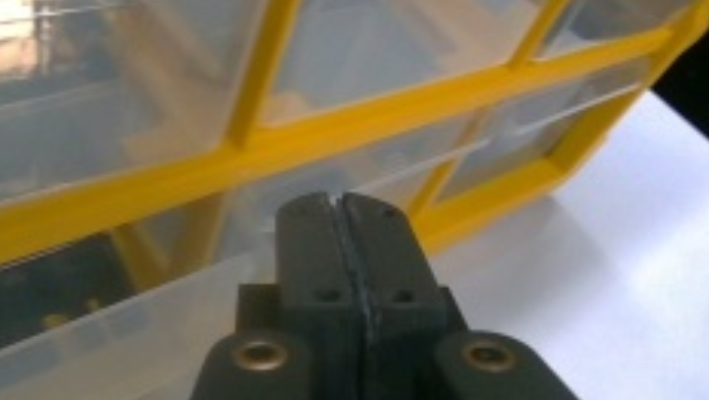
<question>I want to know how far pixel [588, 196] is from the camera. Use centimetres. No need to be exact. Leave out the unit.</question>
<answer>43</answer>
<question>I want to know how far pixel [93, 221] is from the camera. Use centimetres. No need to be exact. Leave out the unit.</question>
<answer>15</answer>
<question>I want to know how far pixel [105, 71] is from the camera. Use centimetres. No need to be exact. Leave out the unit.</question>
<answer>13</answer>
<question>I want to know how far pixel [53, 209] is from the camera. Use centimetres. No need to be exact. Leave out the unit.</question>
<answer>14</answer>
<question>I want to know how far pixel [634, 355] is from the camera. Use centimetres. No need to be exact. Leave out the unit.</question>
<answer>35</answer>
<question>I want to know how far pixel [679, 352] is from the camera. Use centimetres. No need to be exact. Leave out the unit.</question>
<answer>37</answer>
